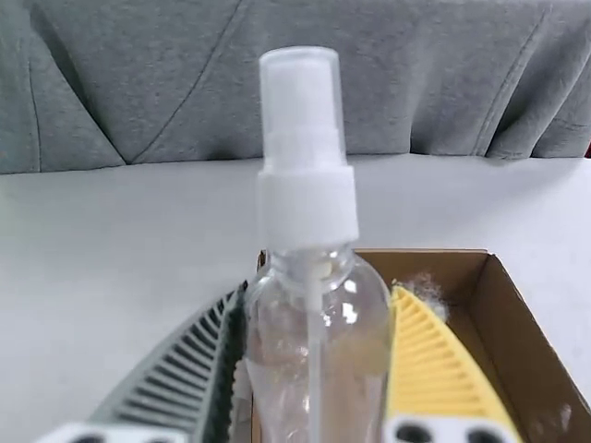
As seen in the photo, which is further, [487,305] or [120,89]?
[120,89]

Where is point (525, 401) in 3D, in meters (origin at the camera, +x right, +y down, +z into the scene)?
(0.136, 0.106, 0.248)

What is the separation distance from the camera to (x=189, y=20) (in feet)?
1.21

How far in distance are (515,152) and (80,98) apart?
0.49 metres

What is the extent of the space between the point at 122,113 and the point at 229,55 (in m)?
0.13

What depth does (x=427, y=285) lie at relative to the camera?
0.31 meters

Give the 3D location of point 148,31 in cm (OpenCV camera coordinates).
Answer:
(-13.3, -17.1, 37.4)

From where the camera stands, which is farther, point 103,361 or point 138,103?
point 138,103

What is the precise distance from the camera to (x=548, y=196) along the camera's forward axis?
45.5cm

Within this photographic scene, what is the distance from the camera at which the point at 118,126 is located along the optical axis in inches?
17.32

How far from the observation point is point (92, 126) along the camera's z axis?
43.5cm

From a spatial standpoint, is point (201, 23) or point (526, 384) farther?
point (201, 23)

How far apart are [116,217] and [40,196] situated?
95mm

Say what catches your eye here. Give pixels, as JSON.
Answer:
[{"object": "clear bottle", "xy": [309, 370]}]

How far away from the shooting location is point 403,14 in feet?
1.25

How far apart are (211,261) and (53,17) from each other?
10.08 inches

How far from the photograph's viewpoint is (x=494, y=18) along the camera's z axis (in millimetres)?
393

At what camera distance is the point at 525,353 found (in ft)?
0.83
